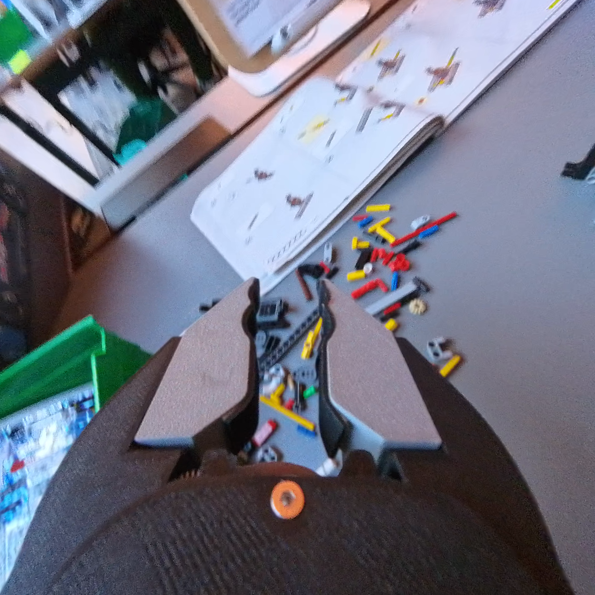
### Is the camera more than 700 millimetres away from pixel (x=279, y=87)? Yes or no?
No.

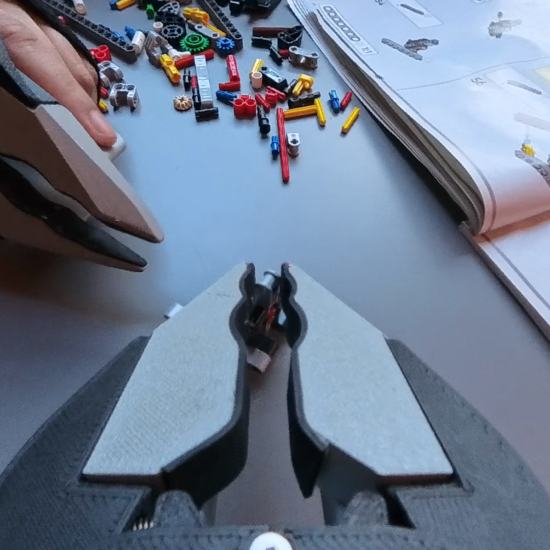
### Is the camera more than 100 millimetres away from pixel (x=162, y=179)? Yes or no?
Yes.

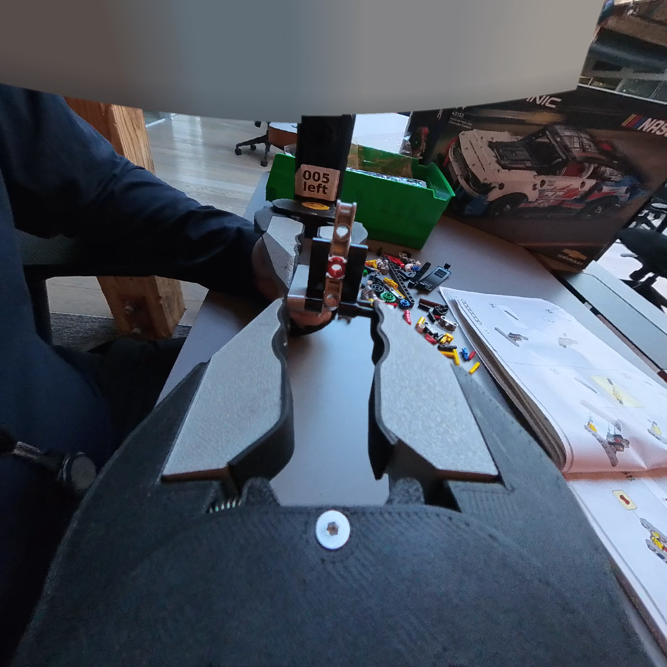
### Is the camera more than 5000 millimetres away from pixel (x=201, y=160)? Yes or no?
No.

